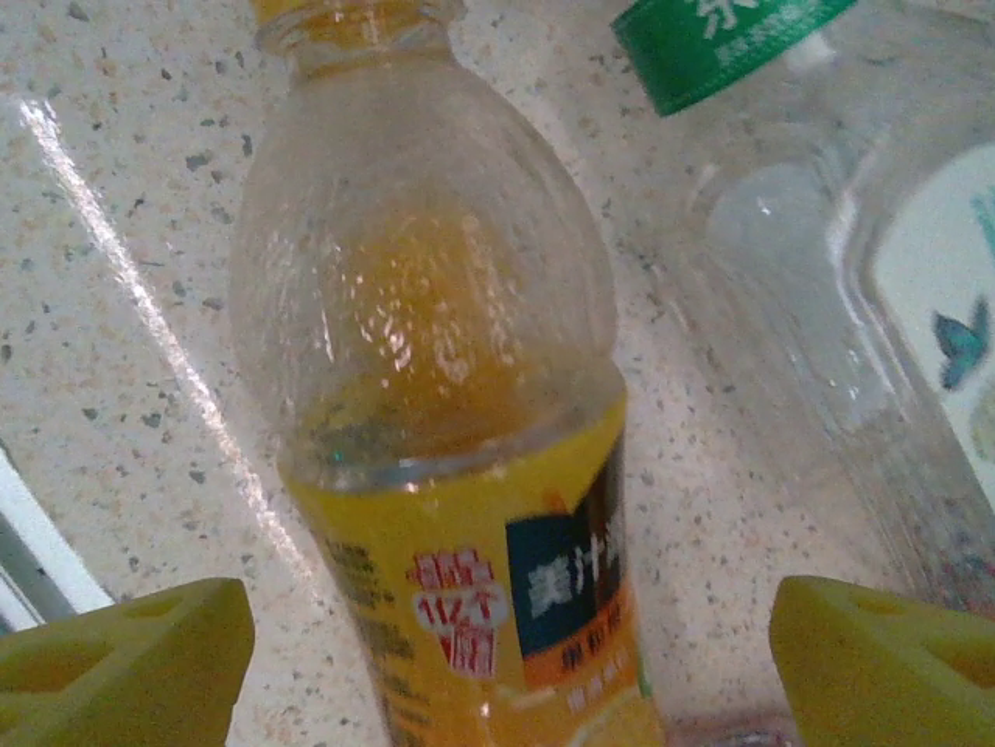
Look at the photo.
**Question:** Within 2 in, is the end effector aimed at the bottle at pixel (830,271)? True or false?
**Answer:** False

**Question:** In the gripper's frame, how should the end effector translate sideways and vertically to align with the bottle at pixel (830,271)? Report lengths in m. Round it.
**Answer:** 0.05 m right, 0.05 m up

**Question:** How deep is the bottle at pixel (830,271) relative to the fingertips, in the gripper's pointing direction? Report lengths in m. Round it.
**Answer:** 0.02 m

